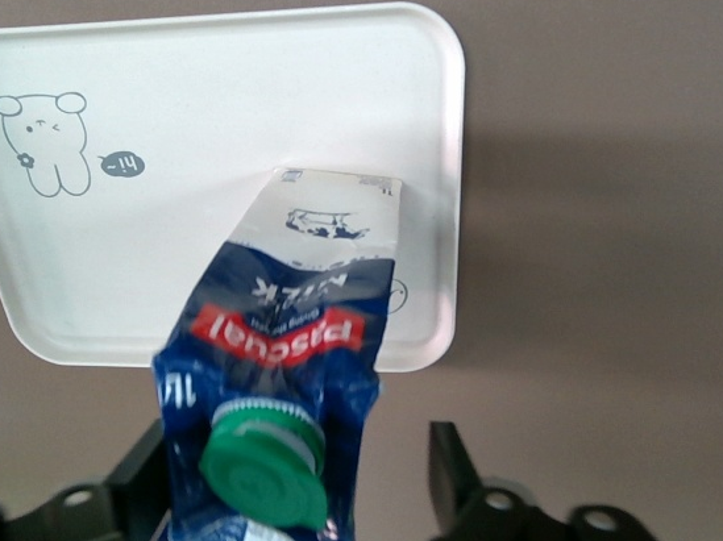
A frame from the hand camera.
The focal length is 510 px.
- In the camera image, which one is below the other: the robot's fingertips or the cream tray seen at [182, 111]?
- the robot's fingertips
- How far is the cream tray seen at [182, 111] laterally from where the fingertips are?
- left 8.2 centimetres
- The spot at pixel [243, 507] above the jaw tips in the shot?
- no
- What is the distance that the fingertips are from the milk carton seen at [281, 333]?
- 4.6 centimetres
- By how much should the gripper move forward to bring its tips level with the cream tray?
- 14.9 centimetres
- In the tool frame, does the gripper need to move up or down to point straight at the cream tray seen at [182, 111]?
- up
